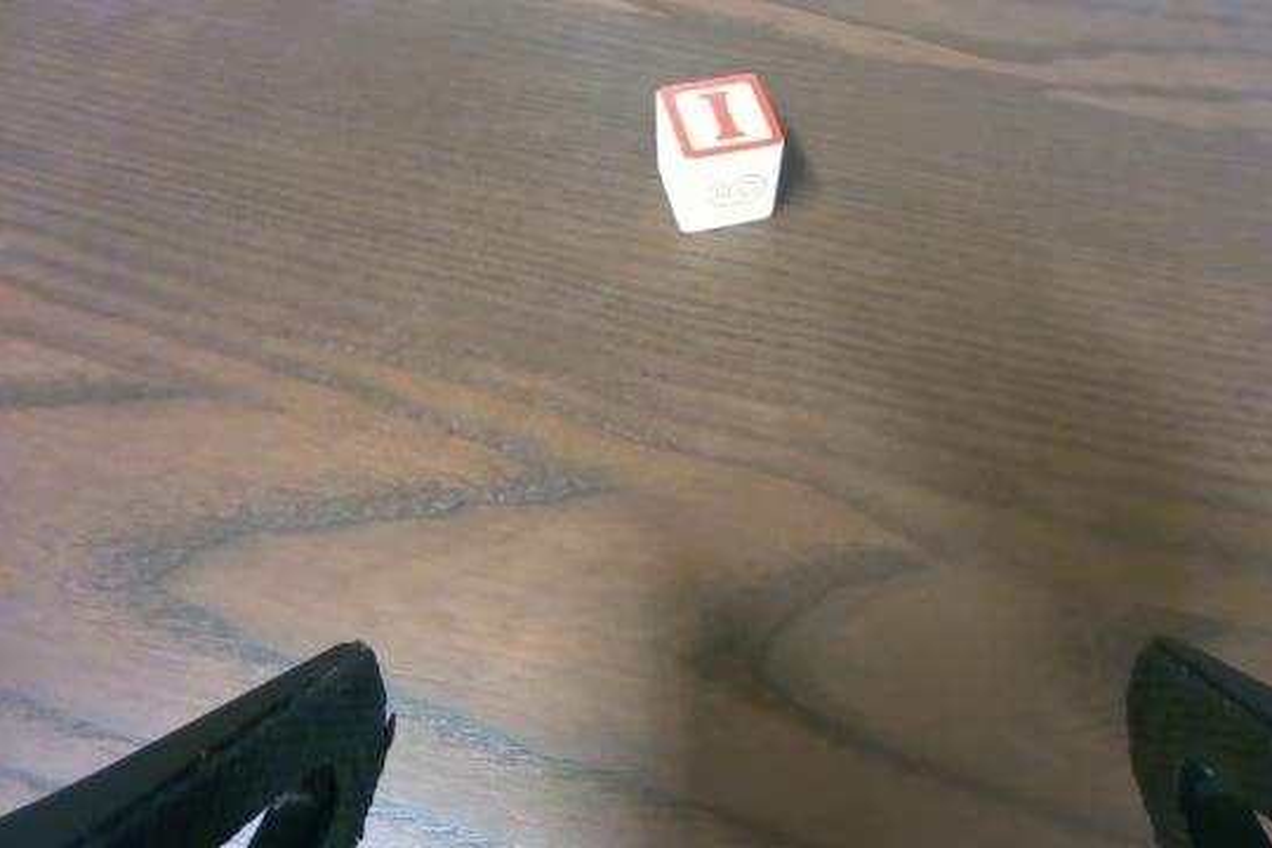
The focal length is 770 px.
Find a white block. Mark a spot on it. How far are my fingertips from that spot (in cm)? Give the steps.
Where the fingertips would meet: at (742, 700), depth ≈ 9.5 cm
White block: at (717, 121), depth ≈ 21.2 cm
Forward = object depth - fingertip depth = 21.2 - 9.5 = 11.7 cm
Right of the fingertips ≈ -0.7 cm
Down from the fingertips ≈ -11.8 cm
Total distance = √(forward² + right² + down²) = √(11.7² + (-0.7)² + (-11.8)²) = 16.6 cm
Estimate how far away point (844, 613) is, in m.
0.184
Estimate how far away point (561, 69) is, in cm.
25.9
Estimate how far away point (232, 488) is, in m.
0.186
